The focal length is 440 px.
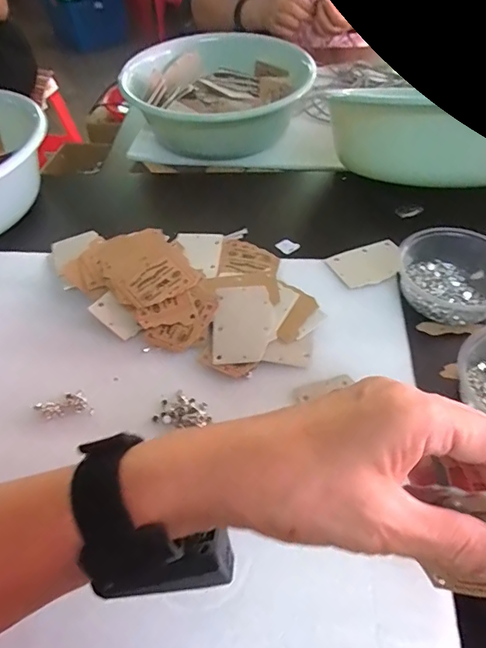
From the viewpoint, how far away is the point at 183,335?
420 millimetres

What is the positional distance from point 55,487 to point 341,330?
0.341m

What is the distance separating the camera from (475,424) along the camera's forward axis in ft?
0.571

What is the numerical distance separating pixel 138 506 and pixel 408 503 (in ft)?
0.339

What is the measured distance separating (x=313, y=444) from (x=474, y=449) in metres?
0.064

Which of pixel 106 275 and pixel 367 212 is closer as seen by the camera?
pixel 106 275

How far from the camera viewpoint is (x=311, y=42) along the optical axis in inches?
44.33

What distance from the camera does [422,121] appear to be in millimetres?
515

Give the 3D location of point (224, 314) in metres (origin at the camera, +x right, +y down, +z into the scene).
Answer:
(-0.018, -0.009, 0.425)

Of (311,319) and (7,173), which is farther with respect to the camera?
(7,173)

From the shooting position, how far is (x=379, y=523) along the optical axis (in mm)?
162

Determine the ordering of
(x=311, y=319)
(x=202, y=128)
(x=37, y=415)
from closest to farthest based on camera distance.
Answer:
1. (x=37, y=415)
2. (x=311, y=319)
3. (x=202, y=128)

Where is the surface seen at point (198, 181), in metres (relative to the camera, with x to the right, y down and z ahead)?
(-0.063, -0.205, 0.637)

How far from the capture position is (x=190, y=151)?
0.729 meters

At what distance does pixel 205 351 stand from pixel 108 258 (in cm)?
15.4

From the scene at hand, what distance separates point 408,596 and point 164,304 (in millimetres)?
303

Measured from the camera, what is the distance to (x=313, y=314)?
1.403 feet

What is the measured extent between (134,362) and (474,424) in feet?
1.004

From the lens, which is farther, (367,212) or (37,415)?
(367,212)

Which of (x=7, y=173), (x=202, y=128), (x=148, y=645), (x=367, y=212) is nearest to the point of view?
(x=148, y=645)

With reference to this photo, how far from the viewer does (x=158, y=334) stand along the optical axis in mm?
421

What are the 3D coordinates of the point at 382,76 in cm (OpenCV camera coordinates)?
(25.8, -45.8, 82.3)

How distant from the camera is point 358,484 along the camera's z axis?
0.164 meters
